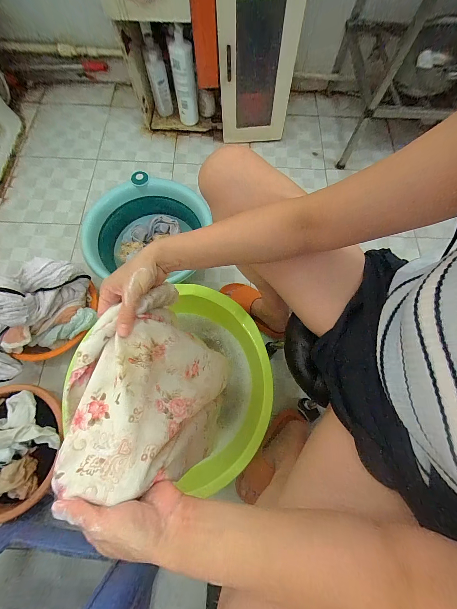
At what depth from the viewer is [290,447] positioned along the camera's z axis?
48.9 cm

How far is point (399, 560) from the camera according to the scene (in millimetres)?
216

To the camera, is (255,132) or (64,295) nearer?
(64,295)

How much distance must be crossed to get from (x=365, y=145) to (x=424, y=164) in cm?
90.1

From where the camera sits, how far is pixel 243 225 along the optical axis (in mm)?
329

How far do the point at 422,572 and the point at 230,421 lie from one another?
410 millimetres

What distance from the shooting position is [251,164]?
354 mm

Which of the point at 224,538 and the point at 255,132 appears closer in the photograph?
the point at 224,538

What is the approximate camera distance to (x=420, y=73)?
0.751 m

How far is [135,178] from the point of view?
72.6cm

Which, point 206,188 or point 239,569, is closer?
point 239,569

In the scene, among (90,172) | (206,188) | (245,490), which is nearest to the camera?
(206,188)

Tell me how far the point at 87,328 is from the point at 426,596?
699mm

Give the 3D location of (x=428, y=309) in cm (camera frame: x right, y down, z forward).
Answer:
(21.0, 0.5, 25.1)

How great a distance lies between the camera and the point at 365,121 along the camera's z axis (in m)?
0.771

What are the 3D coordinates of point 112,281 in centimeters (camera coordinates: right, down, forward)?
(-16.2, -3.2, 33.4)

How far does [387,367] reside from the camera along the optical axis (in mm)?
291

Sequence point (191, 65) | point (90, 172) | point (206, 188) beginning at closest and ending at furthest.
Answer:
point (206, 188) < point (191, 65) < point (90, 172)

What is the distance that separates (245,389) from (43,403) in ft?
1.559

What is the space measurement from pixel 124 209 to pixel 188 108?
472 millimetres

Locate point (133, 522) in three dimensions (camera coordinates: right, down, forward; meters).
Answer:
(-0.088, 0.202, 0.222)

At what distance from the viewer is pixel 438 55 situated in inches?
30.80

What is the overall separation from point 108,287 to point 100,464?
8.34 inches
